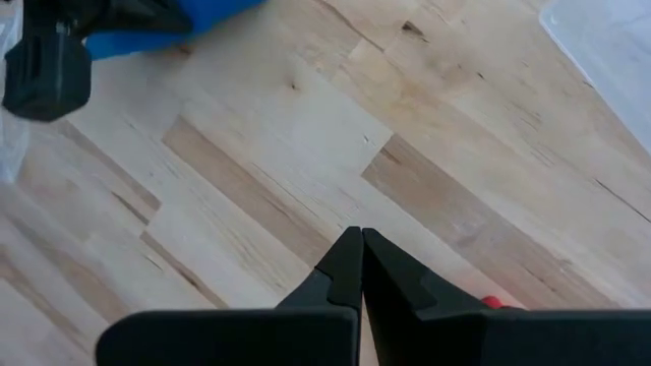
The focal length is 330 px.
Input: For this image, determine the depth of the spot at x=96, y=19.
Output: about 7.2 in
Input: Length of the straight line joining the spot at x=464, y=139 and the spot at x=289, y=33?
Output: about 6.6 in
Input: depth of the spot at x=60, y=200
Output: about 12.5 in
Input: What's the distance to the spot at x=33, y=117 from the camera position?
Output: about 6.8 in
